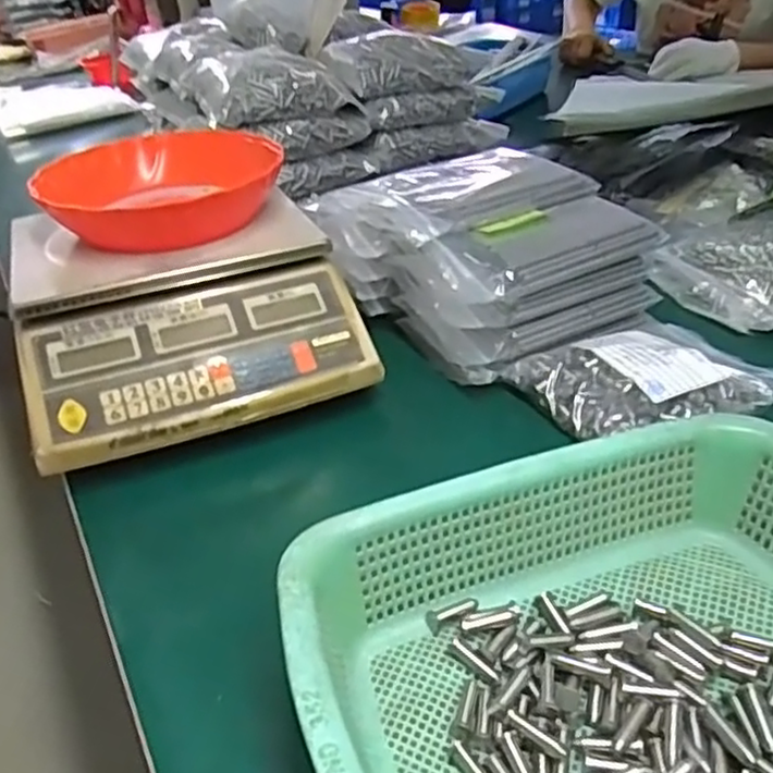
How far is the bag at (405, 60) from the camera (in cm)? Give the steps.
Opposite edges: (332, 71), (462, 52)
Real span ≈ 16.8 cm
Span in pixels = √((462 - 332)² + (71 - 52)²) = 131 px
Focal length ≈ 760 px
Depth = focal length · real span / span in pixels = 760 · 16.8 / 131 = 97.5 cm
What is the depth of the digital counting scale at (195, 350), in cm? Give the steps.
Opposite edges: (18, 371), (349, 289)
Real span ≈ 28.7 cm
Span in pixels = √((349 - 18)² + (371 - 289)²) = 341 px
Depth = focal length · real span / span in pixels = 760 · 28.7 / 341 = 64.0 cm
